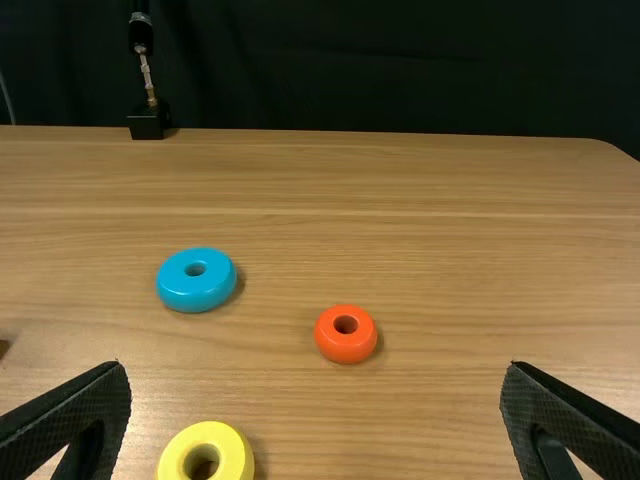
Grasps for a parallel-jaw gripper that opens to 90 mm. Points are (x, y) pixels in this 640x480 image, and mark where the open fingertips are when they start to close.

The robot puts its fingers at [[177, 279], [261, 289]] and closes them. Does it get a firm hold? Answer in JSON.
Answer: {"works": false, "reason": "finger_hits_object"}

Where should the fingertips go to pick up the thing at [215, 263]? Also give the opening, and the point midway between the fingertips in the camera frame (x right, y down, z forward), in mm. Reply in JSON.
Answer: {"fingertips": [[144, 297], [249, 274]], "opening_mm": 84, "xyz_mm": [-94, 36, 316]}

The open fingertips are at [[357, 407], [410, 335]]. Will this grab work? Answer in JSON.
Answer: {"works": false, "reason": "misses"}

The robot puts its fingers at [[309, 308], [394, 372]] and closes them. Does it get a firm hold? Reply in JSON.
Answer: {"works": true}

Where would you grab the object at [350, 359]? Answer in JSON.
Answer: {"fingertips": [[299, 335], [389, 347]]}

